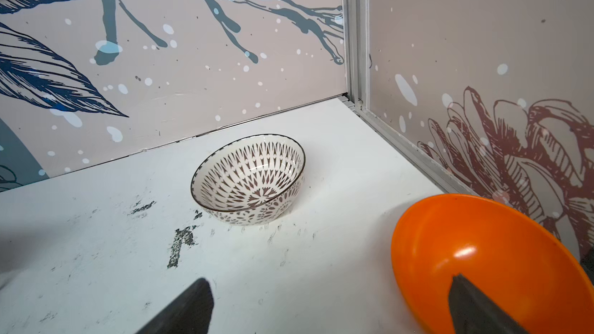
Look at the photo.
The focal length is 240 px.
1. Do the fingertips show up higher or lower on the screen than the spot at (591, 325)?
In the image, the fingertips appear higher than the spot at (591, 325).
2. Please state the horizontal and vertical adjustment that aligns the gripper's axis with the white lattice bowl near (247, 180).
Go 0.097 m to the left and 0.073 m down.
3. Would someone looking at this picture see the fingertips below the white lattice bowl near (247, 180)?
Yep.
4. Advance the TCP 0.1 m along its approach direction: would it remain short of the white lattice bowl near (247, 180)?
yep
